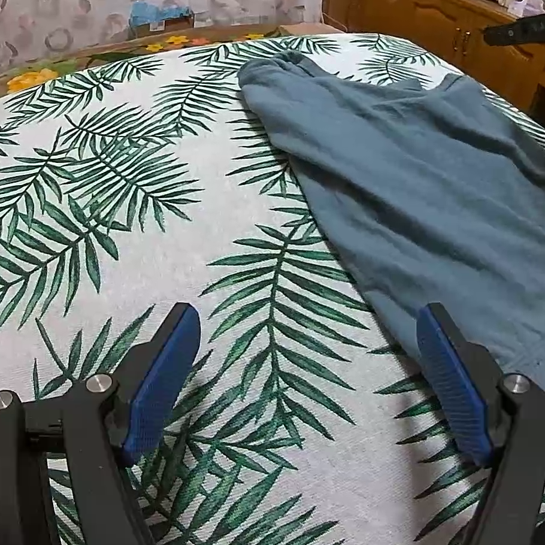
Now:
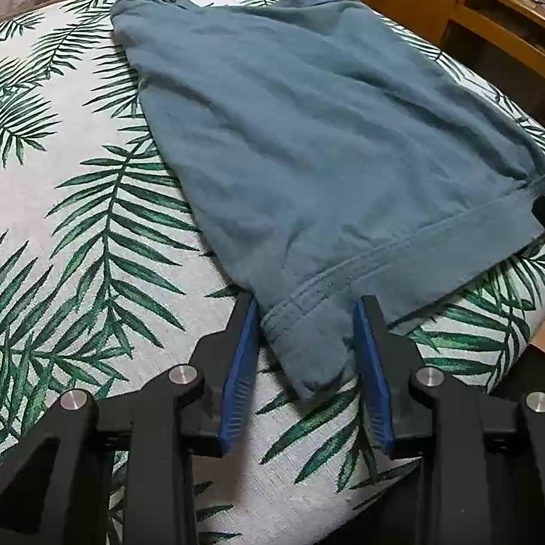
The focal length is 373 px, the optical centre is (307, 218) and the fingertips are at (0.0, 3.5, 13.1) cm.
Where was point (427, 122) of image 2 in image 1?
out of view
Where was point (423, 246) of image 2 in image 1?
out of view
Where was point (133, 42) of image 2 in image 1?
[273, 116]
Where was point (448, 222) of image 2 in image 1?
out of view
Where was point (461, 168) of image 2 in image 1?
out of view
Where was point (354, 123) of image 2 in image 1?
[497, 215]
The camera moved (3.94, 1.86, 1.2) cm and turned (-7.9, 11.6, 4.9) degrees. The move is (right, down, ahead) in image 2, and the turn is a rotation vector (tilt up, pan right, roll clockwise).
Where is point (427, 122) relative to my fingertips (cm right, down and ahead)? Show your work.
Same point in image 1: out of view, so can't triangulate
Estimated depth ≈ 19.4 cm
Right of the camera ≈ 6.7 cm
Down from the camera ≈ -5.3 cm
Offset = (right, down, depth) - fingertips = (6.7, -5.3, 19.4) - (0.0, 3.5, 13.1) = (6.7, -8.8, 6.3) cm
Between the fingers? no
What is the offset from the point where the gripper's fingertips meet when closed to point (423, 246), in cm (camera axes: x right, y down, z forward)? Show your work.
Same point in image 1: out of view, so can't triangulate
Estimated depth ≈ 14.4 cm
Right of the camera ≈ 4.7 cm
Down from the camera ≈ 1.1 cm
Offset = (right, down, depth) - fingertips = (4.7, 1.1, 14.4) - (0.0, 3.5, 13.1) = (4.7, -2.4, 1.3) cm
Between the fingers? no
